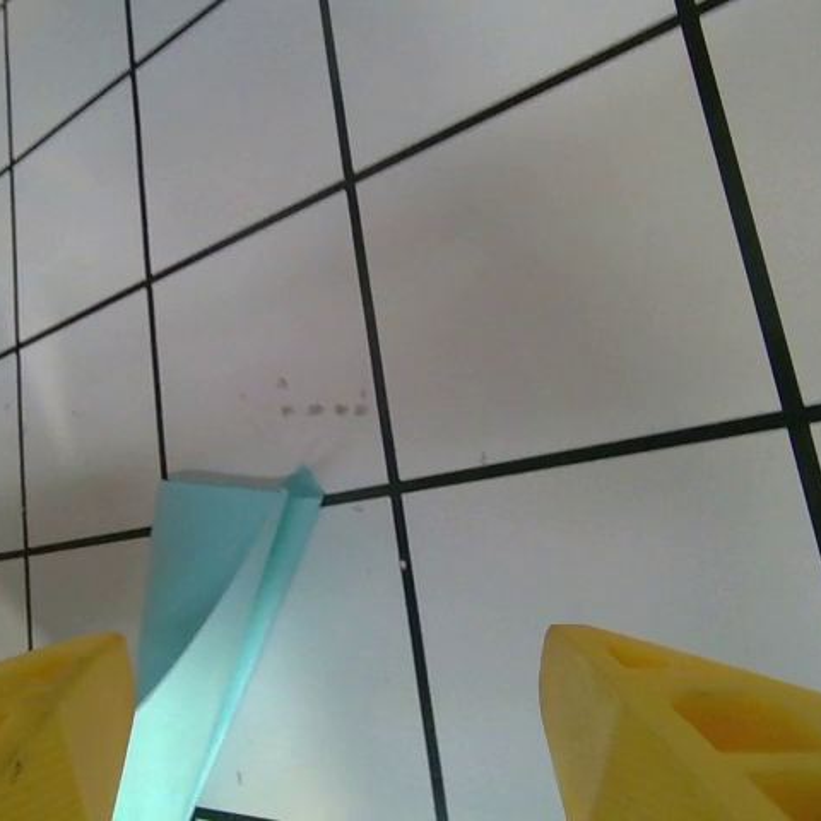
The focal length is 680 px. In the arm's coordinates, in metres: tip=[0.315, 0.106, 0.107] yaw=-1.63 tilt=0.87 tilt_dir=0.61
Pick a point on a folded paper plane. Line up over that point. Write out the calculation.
Folded paper plane: at (226, 616)
Going straight down, the gripper lands at: (558, 604)
Gap right in the picture ≈ -0.112 m
Gap up in the picture ≈ -0.009 m
Picture right, in the arm's axes = (cos(yaw), sin(yaw)) = (cos(-1.63), sin(-1.63)) = (-0.059, -0.998)
Picture up, in the arm's axes = (-sin(yaw), cos(yaw)) = (0.998, -0.059)
Move = gap right × picture right + gap up × picture up = -0.112 × (-0.059, -0.998) + (-0.009) × (0.998, -0.059) = (-0.002, 0.112) m
New position = tip + move = (0.315, 0.106) + (-0.002, 0.112) = (0.313, 0.218) m
Length of the move = √((-0.002)² + 0.112²) = 0.112 m
Lined up before the move (within 0.02 m)? 0.112 ≥ 0.02, so no
